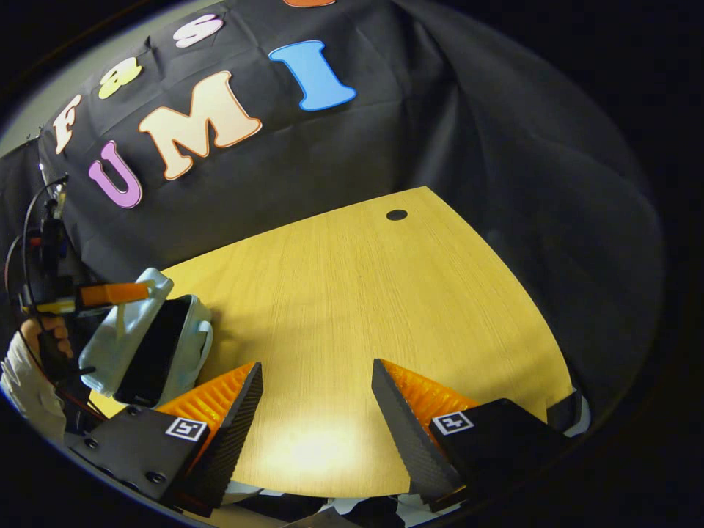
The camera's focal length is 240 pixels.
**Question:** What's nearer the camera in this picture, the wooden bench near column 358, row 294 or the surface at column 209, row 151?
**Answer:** wooden bench near column 358, row 294

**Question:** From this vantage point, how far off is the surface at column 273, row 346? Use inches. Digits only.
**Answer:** 14.9

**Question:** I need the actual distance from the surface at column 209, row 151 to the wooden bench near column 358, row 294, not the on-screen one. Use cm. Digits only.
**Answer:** 66.8

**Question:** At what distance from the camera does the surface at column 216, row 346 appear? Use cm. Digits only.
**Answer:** 39.5

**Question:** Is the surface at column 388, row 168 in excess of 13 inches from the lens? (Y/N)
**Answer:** Y.

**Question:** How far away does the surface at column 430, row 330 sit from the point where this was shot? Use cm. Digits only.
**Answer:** 32.9

